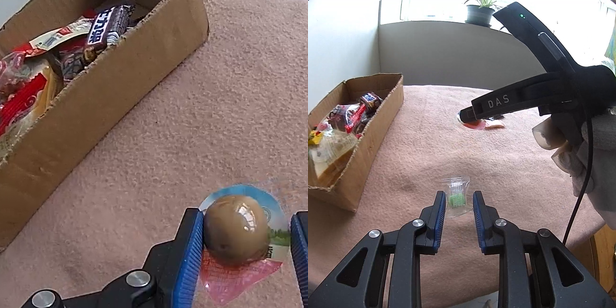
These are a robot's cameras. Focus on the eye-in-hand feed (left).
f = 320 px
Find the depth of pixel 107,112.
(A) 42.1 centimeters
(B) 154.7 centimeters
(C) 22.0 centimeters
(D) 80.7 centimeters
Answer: C
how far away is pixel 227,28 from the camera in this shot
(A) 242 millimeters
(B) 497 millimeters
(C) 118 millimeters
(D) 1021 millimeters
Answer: A
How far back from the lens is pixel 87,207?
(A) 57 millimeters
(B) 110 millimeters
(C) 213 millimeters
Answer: C
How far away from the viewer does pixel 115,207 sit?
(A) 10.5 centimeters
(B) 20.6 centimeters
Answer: B
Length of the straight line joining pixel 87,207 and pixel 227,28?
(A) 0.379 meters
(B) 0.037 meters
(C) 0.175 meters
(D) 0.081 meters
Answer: C
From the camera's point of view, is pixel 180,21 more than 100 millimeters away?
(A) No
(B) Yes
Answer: B
